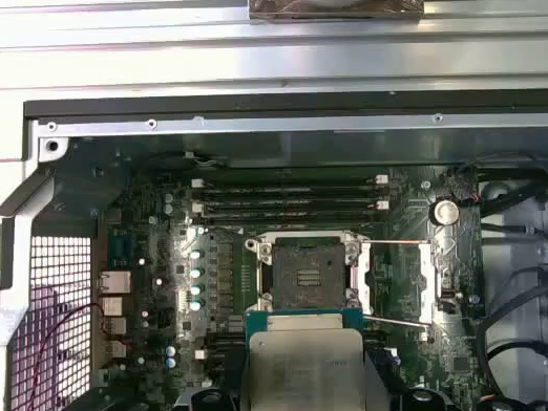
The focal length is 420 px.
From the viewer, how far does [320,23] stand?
1.256 feet

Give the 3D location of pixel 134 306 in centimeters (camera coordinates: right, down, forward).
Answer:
(-11.4, 8.3, 34.2)

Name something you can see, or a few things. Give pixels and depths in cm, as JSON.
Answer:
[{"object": "cpu cover", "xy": [398, 281], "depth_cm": 33.8}]

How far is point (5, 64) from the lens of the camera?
0.384m

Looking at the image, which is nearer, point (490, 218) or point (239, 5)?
point (490, 218)

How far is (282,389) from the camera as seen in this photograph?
6.07 inches

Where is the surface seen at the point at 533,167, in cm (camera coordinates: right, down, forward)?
(22.4, -3.3, 35.2)

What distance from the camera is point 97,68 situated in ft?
1.265

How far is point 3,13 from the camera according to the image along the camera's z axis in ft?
1.271

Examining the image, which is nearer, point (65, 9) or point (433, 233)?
point (433, 233)

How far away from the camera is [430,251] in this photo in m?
0.339

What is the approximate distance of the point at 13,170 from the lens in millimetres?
206

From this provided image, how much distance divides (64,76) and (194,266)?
0.217m

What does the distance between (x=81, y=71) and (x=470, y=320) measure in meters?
0.405

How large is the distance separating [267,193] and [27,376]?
0.204 meters

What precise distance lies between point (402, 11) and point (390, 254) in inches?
8.53

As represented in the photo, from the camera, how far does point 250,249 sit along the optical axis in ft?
1.128

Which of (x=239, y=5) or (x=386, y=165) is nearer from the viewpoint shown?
(x=386, y=165)
